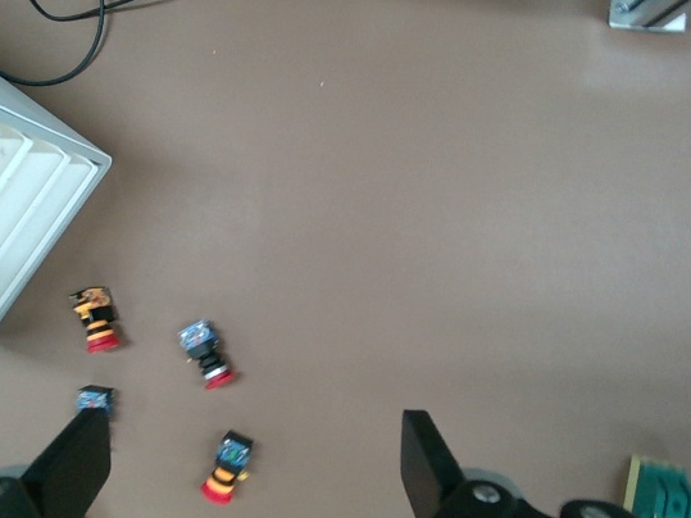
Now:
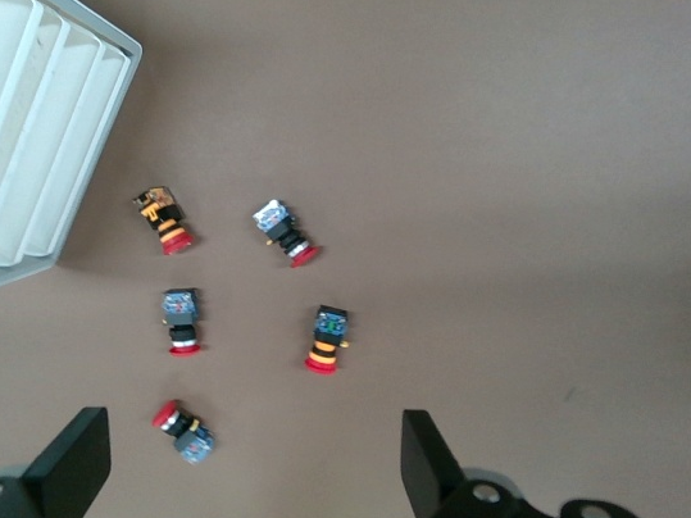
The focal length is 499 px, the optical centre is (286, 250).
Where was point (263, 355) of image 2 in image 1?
[164, 469]
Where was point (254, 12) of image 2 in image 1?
[219, 147]
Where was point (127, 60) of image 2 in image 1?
[95, 168]
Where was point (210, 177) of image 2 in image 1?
[150, 286]
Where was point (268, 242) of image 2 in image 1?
[188, 360]
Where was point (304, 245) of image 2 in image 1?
[222, 369]
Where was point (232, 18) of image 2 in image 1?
[199, 149]
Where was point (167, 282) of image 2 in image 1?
[88, 378]
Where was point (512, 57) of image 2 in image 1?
[445, 230]
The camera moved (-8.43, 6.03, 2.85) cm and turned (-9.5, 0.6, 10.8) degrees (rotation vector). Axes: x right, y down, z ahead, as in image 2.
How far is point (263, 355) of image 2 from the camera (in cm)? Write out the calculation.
Match in image 1: (164, 469)
Lens distortion: small
Without the rotation = (164, 469) rotated by (9.5, -0.6, -10.8) degrees = (199, 395)
Parallax in x = 199 - 263 = -64 px
Pixels from centre = 199 - 286 = -87 px
Depth = (focal length * move right - pixels from centre * move ahead) / parallax = (499 * (-8.43) - (-87) * 2.85) / (-64) = (-4206.57 - (-247.95)) / (-64) = -3958.62 / (-64) = 61.9 cm
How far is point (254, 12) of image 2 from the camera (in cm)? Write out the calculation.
Match in image 1: (219, 147)
Lens distortion: small
Without the rotation = (219, 147) rotated by (9.5, -0.6, -10.8) degrees = (183, 73)
Parallax in x = 183 - 254 = -71 px
Pixels from centre = 183 - 286 = -103 px
Depth = (focal length * move right - pixels from centre * move ahead) / parallax = (499 * (-8.43) - (-103) * 2.85) / (-71) = (-4206.57 - (-293.55)) / (-71) = -3913.02 / (-71) = 55.1 cm
